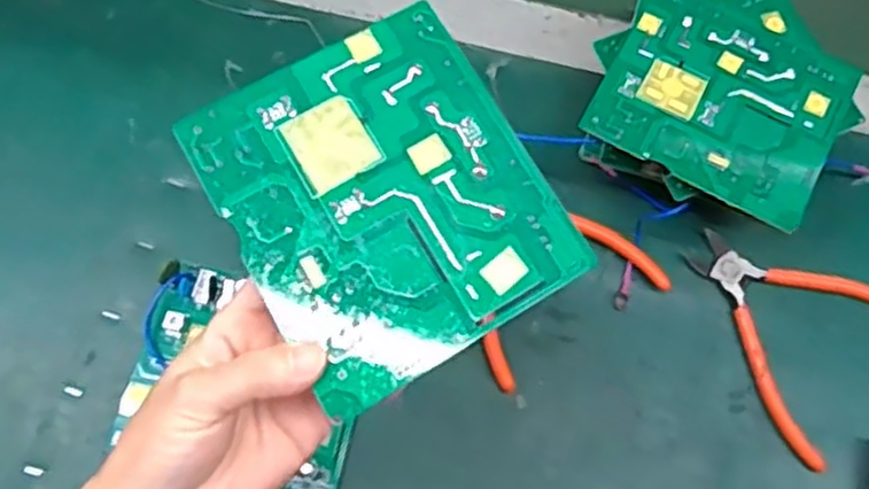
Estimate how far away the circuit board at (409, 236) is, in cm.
31.2
